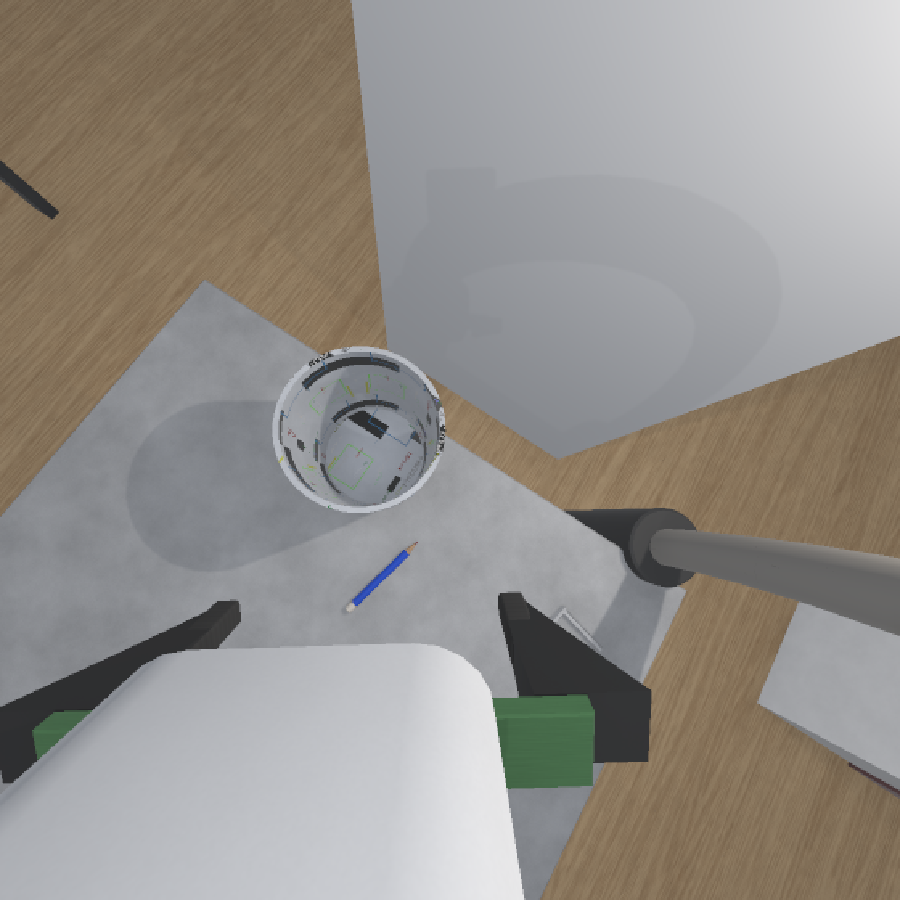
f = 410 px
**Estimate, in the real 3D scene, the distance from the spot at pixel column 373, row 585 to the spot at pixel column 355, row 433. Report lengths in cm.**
17

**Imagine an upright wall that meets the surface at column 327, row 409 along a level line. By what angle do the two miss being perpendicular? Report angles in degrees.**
87

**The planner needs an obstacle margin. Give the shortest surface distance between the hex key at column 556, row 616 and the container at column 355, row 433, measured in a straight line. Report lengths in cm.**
21

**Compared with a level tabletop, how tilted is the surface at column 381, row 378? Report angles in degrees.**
88

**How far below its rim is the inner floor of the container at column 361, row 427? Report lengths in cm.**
15

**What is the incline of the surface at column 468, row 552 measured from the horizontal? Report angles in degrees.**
0

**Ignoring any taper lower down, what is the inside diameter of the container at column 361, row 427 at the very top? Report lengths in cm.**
12

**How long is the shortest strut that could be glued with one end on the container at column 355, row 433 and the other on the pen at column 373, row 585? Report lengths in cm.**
5

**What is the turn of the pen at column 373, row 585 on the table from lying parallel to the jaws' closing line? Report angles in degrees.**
42

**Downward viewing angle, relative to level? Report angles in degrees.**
79

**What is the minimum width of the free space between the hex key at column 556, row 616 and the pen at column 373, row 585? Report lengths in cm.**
17

